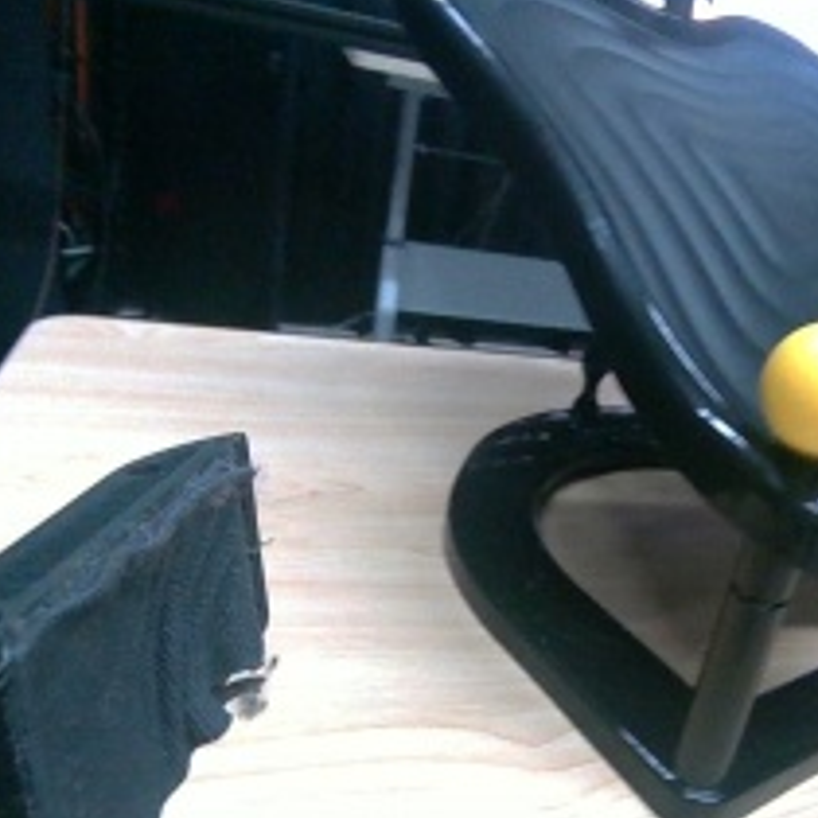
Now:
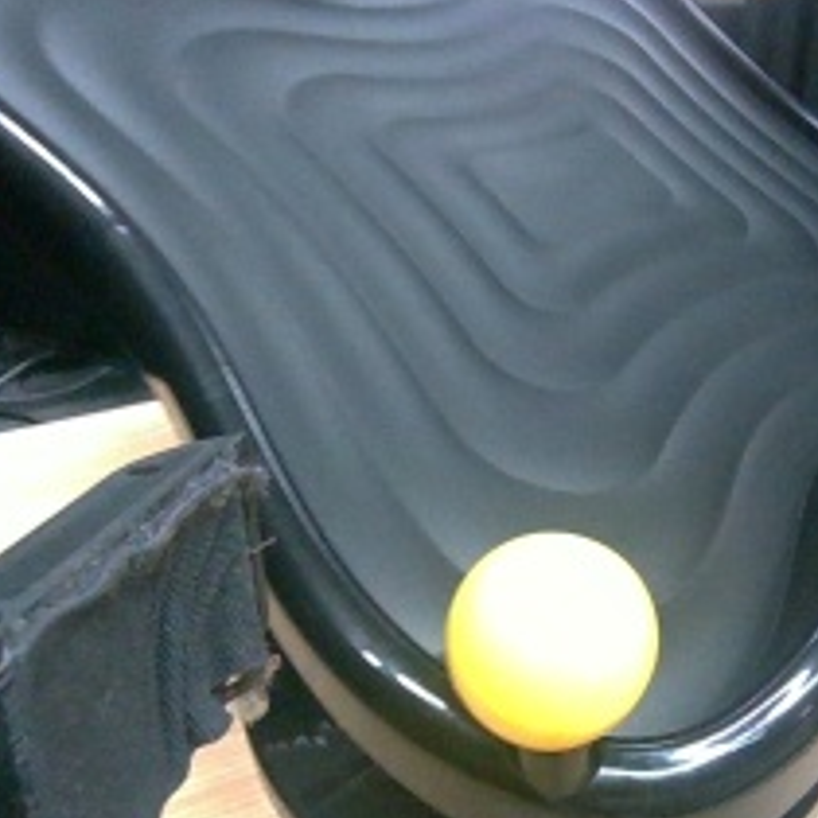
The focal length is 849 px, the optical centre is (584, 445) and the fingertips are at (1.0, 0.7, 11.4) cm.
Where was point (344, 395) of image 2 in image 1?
[663, 266]
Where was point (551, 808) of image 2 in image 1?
[782, 516]
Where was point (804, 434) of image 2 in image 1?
out of view
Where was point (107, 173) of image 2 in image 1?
[538, 92]
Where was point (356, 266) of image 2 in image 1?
[672, 202]
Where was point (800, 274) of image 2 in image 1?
out of view
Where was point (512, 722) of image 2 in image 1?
[789, 428]
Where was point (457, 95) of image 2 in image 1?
[736, 132]
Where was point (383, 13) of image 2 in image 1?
[688, 68]
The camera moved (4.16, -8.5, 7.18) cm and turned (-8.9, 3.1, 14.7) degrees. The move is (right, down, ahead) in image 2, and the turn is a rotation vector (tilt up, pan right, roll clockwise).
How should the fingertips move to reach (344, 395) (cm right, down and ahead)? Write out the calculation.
Match in image 1: (663, 266)
Lens distortion: small
Without the rotation = (663, 266) rotated by (8.9, -3.1, -14.7) degrees = (552, 115)
Disparity in y = 115 - 395 = -280 px
Pixels from centre = 115 - 445 = -330 px
Depth = (focal length × move down - pixels from centre × move ahead) / disparity = (849 × (-8.5) - (-330) × 7.18) / (-280) = (-7216.5 - (-2369.4)) / (-280) = -4847.1 / (-280) = 17.3 cm
Right of the camera = (x - centre x) × depth / focal length = (344 - 584) × 17.3 / 849 = -4.9 cm
Down from the camera = (y - centre y) × depth / focal length = (395 - 445) × 17.3 / 849 = -1.0 cm
Offset = (right, down, depth) - fingertips = (-4.9, -1.0, 17.3) - (1.0, 0.7, 11.4) = (-5.9, -1.7, 5.9) cm
Is that point where the fingertips would close? no
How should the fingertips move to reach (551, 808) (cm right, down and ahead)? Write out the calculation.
Match in image 1: (782, 516)
Lens distortion: small
Without the rotation = (782, 516) rotated by (8.9, -3.1, -14.7) degrees = (730, 339)
Disparity in y = 339 - 808 = -469 px
Pixels from centre = 339 - 445 = -106 px
Depth = (focal length × move down - pixels from centre × move ahead) / disparity = (849 × (-8.5) - (-106) × 7.18) / (-469) = (-7216.5 - (-761.08)) / (-469) = -6455.42 / (-469) = 13.8 cm
Right of the camera = (x - centre x) × depth / focal length = (551 - 584) × 13.8 / 849 = -0.5 cm
Down from the camera = (y - centre y) × depth / focal length = (808 - 445) × 13.8 / 849 = 5.9 cm
Offset = (right, down, depth) - fingertips = (-0.5, 5.9, 13.8) - (1.0, 0.7, 11.4) = (-1.5, 5.2, 2.4) cm
Is that point where the fingertips would close? no
